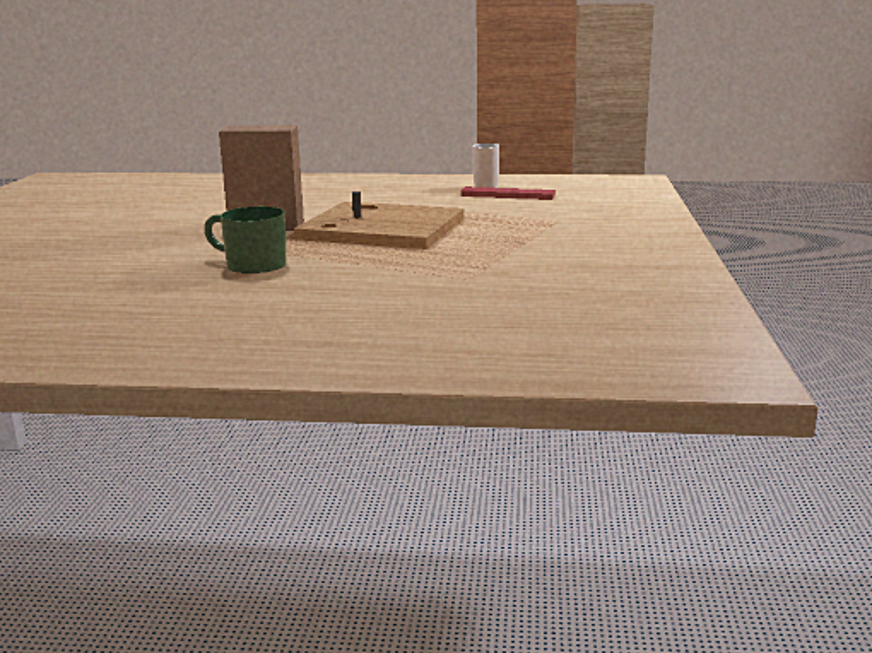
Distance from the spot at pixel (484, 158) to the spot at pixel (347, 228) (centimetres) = 36.5
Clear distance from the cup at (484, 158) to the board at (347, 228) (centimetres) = 19.9
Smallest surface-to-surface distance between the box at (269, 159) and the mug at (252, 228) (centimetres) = 13.2
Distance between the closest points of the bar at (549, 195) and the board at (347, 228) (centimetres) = 14.8
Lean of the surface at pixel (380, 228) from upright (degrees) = 88
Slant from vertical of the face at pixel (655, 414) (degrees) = 0
